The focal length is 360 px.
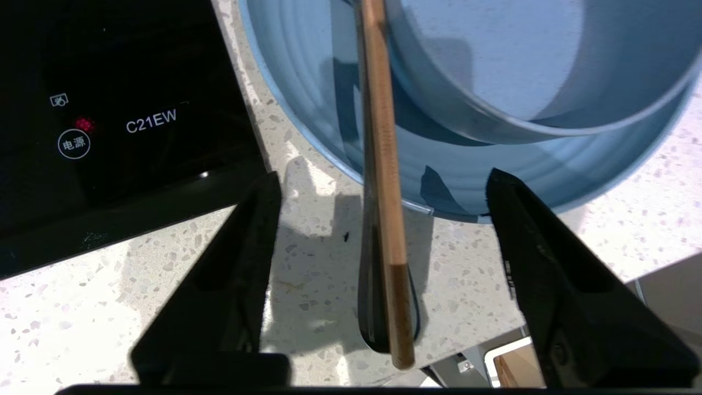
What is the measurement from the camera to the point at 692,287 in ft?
1.69

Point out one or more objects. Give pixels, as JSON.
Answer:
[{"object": "counter", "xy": [307, 258]}, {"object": "black cooktop panel", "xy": [109, 109]}, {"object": "blue plate", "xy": [307, 99]}]
